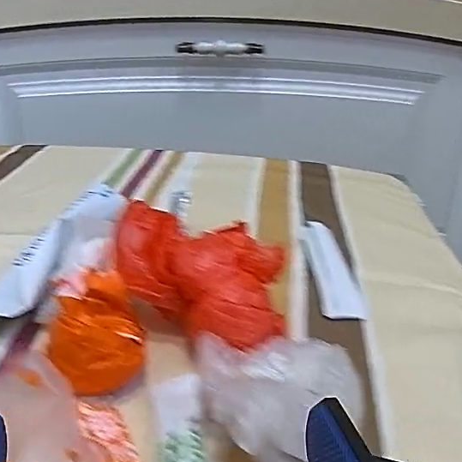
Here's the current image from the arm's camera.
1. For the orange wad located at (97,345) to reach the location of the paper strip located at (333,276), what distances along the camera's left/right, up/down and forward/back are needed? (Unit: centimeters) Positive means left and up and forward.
-12.0, +2.7, +7.9
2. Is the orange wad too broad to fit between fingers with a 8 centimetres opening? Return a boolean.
false
